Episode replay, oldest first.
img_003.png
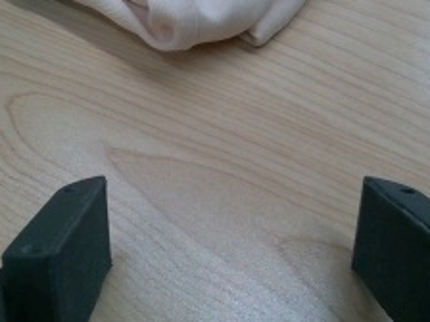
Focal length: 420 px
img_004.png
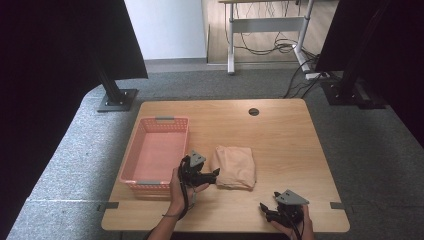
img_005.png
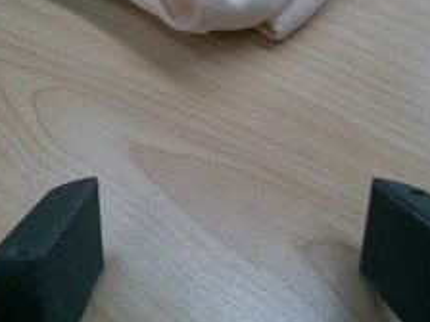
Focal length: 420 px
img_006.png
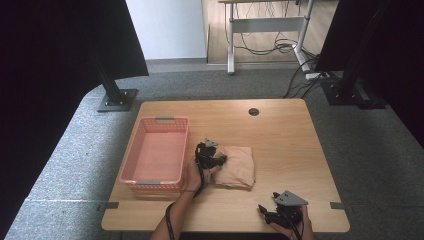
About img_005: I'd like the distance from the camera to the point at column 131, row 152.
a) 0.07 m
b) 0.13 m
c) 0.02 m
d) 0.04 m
b
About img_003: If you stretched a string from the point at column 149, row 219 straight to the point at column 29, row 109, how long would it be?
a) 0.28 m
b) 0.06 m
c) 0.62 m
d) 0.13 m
b
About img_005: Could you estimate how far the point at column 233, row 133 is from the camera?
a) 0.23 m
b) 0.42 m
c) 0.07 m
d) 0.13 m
d
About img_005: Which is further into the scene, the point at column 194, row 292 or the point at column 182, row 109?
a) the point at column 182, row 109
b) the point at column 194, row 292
a
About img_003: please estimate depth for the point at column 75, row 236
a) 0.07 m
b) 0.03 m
a
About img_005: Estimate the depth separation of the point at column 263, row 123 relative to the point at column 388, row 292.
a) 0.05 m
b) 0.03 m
a
